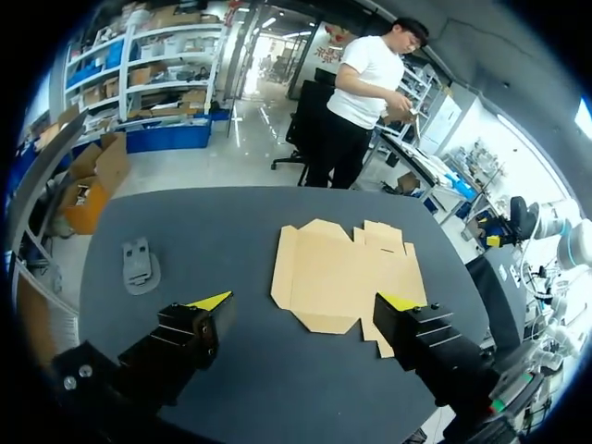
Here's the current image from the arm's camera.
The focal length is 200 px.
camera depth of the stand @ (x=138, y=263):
25 cm
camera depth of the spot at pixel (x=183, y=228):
35 cm
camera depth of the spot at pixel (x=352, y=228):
51 cm
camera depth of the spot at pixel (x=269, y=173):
179 cm
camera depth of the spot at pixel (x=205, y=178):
149 cm
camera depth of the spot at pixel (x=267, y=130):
244 cm
